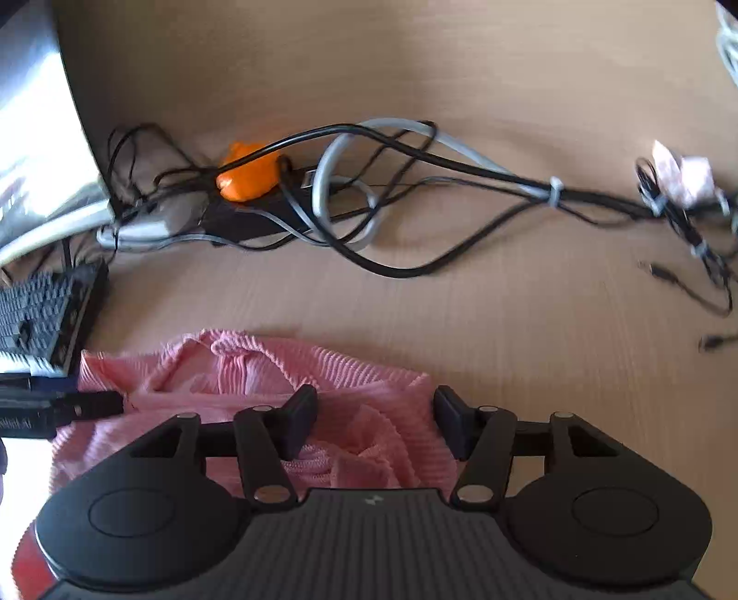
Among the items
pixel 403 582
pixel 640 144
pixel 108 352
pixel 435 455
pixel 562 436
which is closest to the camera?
pixel 403 582

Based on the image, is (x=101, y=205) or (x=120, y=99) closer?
(x=101, y=205)

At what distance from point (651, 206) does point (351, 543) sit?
10.92 inches

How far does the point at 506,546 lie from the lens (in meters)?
0.04

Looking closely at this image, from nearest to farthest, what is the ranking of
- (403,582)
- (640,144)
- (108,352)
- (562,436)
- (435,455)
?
(403,582) < (562,436) < (435,455) < (640,144) < (108,352)

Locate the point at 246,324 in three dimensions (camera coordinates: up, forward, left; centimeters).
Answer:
(-0.7, 21.7, 8.5)

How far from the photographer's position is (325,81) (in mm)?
221

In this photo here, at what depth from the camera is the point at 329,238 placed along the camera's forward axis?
7.80 inches

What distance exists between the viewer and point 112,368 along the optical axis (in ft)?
0.55

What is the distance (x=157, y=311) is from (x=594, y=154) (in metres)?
0.37

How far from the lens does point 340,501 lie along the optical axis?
55 millimetres

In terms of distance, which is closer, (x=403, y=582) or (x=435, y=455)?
(x=403, y=582)

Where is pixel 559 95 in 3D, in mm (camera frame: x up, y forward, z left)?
(155, 182, -130)

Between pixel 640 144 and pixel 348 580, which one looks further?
pixel 640 144

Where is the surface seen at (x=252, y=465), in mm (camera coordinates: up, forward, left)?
(-32, 65, 26)

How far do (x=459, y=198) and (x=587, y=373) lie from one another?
0.16m

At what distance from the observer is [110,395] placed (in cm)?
14.5

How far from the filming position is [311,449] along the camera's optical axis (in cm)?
11.7

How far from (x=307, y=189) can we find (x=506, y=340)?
7.16 inches

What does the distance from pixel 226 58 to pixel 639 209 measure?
349mm

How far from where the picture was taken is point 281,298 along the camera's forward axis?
22.6cm

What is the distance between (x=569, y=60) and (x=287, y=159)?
232 mm

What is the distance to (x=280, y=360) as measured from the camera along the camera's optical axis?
16.0 centimetres
